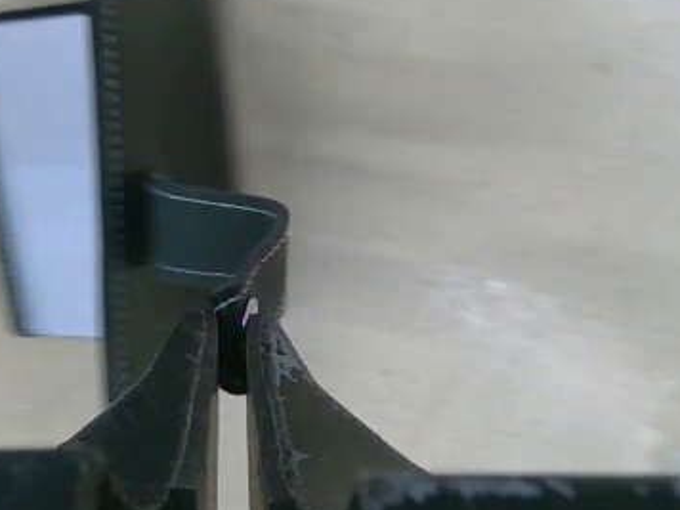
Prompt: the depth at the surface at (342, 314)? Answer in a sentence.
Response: In camera coordinates, the surface at (342, 314) has a depth of 248 mm.

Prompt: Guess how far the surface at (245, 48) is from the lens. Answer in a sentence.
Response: The z-distance from the camera to the surface at (245, 48) is 230 mm.

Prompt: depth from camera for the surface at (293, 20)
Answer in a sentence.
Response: Along the camera's viewing axis, the surface at (293, 20) is 225 mm out.

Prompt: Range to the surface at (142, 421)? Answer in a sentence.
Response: In camera coordinates, the surface at (142, 421) has a depth of 91 mm.

